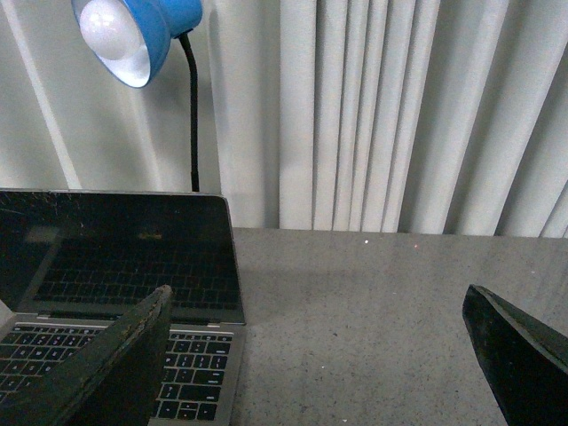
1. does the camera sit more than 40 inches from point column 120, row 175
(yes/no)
no
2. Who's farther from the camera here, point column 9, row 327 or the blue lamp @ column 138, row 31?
point column 9, row 327
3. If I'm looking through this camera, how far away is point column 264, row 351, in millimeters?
414 millimeters
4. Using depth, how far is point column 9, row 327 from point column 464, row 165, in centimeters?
69.5 centimeters
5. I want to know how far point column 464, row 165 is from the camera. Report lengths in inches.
22.9 inches
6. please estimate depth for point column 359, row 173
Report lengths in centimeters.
56.9 centimeters
